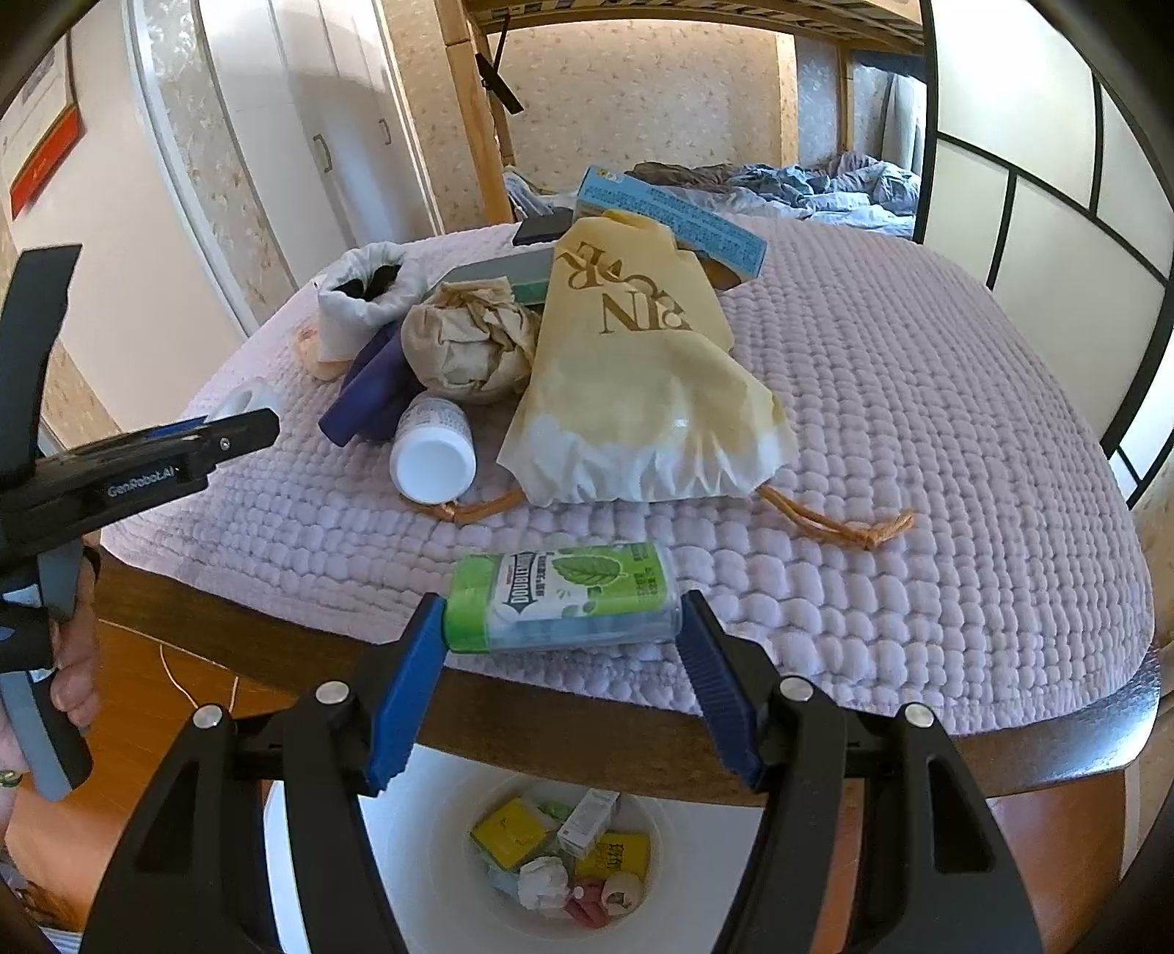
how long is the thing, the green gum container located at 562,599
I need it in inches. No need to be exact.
Best guess, 2 inches.
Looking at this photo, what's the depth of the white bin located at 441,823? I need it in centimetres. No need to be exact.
Around 31 centimetres.
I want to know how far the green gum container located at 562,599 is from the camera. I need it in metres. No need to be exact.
About 0.11 metres from the camera.
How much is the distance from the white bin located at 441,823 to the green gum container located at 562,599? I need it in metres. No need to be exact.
Roughly 0.35 metres.
